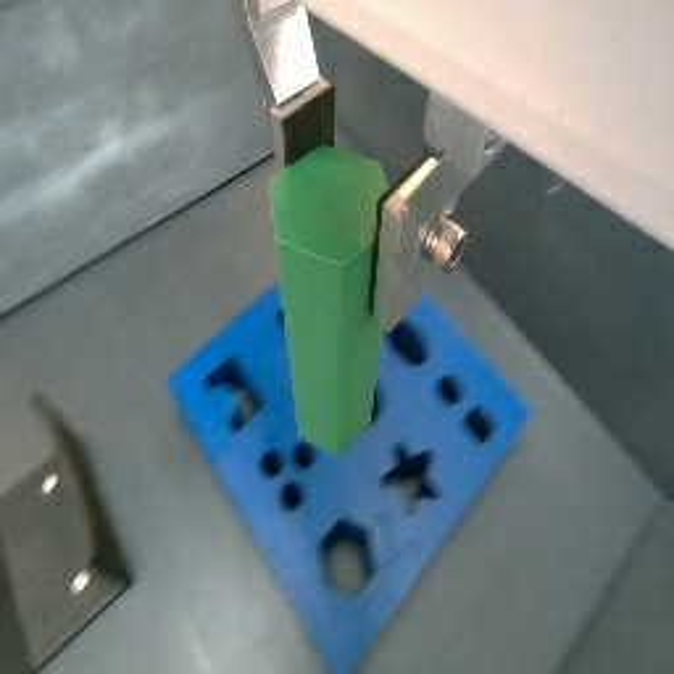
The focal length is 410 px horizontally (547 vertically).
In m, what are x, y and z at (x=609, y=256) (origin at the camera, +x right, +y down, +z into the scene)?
(0.242, -0.052, 0.351)

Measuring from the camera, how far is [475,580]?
1.137 feet

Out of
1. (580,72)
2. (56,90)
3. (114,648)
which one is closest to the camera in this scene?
(580,72)

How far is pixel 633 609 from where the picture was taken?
1.060ft

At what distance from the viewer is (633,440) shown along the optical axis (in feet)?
1.262

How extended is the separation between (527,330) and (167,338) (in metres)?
0.385

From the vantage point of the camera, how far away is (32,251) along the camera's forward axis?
0.443m

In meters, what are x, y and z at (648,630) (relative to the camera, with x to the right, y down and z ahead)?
(0.240, 0.166, 0.307)

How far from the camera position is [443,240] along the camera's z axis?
0.107 m

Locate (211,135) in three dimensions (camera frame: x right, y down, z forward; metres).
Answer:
(-0.148, -0.190, 0.515)

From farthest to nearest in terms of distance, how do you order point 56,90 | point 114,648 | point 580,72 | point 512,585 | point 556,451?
point 56,90 → point 556,451 → point 512,585 → point 114,648 → point 580,72

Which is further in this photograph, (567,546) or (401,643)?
(567,546)

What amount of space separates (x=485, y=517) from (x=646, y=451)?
0.525ft

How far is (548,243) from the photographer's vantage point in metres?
0.391

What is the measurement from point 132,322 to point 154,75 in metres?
0.224

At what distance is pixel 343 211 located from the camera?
0.119 meters

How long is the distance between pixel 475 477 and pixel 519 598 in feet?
0.295

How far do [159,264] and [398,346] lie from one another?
0.283m

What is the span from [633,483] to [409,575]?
0.245 meters

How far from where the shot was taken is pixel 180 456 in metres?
0.383

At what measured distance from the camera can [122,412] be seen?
0.400 metres

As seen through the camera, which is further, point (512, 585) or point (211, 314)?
point (211, 314)
